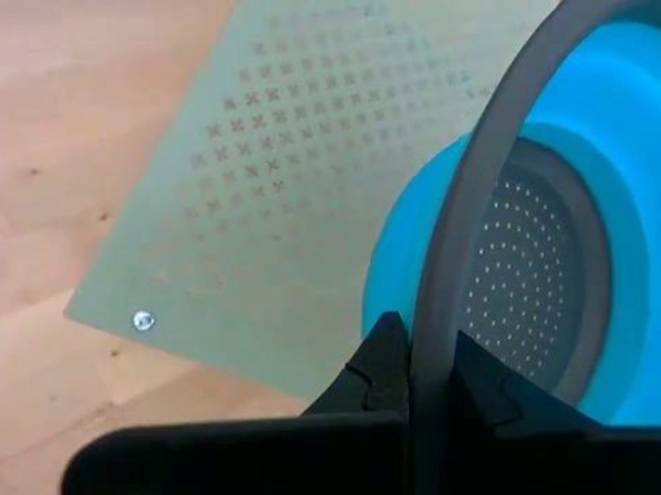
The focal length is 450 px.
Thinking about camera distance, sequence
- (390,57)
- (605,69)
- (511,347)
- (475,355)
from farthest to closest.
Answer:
1. (390,57)
2. (511,347)
3. (605,69)
4. (475,355)

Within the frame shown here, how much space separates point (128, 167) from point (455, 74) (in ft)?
0.79

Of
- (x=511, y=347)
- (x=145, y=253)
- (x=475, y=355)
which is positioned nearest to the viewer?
(x=475, y=355)

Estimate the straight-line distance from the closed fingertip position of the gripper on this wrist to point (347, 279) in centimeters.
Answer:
13.5

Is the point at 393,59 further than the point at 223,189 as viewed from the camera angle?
Yes

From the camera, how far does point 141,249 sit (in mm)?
206

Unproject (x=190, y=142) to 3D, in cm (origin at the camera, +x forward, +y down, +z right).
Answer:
(21.1, -4.8, -6.3)

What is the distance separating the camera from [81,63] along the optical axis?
333 millimetres

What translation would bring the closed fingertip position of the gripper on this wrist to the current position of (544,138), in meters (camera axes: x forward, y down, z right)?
(0.061, -0.064, 0.064)

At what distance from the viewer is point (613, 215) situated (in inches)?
7.48

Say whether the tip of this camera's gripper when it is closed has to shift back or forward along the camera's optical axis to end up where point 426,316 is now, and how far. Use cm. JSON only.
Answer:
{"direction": "back", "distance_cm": 2.8}

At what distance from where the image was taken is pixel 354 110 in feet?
0.79

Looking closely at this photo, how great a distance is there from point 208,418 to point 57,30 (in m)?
0.30

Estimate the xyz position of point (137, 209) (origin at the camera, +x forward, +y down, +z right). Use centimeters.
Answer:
(20.4, -1.7, -8.4)

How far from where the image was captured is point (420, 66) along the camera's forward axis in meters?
0.26

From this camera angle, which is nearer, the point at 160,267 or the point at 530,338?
the point at 530,338

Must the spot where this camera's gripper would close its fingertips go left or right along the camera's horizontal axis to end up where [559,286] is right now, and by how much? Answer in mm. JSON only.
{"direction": "right", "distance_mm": 80}

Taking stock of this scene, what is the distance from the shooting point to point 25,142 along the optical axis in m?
0.32

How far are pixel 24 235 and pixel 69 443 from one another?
0.15m

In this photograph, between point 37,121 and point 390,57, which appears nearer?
point 390,57

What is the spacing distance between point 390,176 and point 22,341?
275 mm

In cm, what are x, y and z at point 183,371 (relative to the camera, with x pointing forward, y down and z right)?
(36.0, 9.8, -11.4)

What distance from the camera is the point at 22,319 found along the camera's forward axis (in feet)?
1.06

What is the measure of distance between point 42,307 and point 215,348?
18.1 centimetres

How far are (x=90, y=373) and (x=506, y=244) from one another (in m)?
0.31

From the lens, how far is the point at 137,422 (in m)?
0.35

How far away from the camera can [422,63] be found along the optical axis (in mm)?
255
